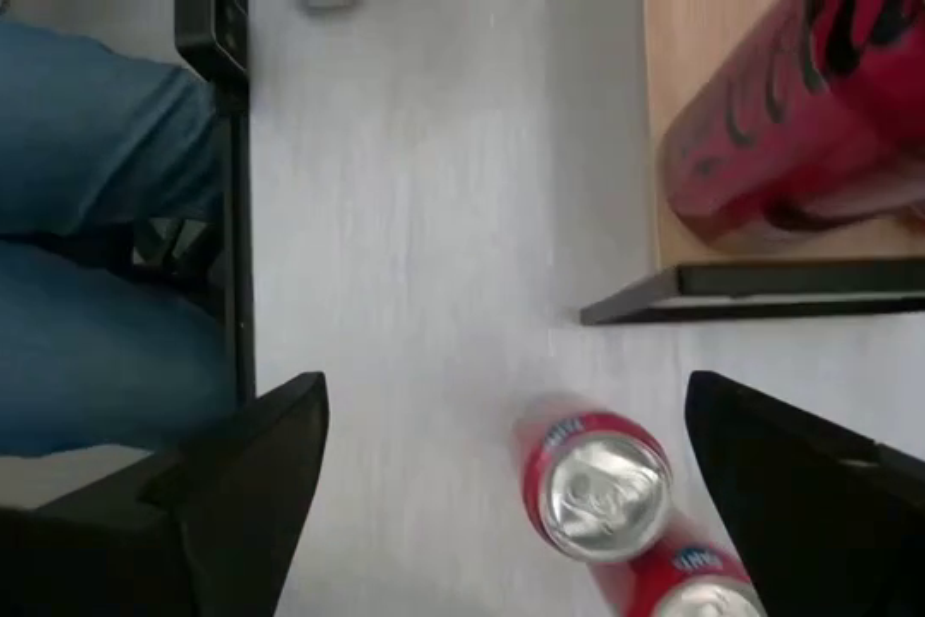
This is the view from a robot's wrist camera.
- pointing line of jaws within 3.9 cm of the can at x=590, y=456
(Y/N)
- N
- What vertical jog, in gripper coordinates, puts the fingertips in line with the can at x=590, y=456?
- 8.4 cm down
